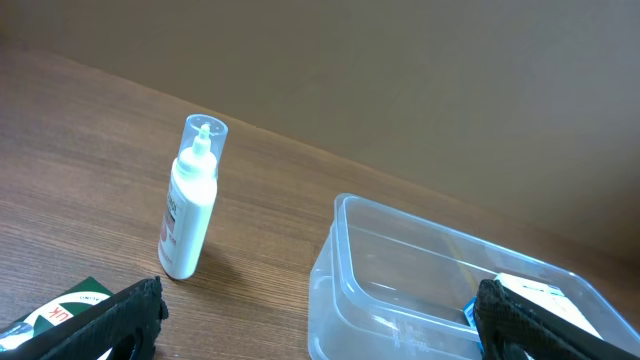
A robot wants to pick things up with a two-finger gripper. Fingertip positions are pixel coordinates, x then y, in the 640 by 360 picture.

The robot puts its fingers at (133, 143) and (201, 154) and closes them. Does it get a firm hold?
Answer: No

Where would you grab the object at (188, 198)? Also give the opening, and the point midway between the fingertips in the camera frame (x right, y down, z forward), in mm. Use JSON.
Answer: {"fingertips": [[163, 160], [234, 169]], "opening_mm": 51, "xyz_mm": [-90, -12, 241]}

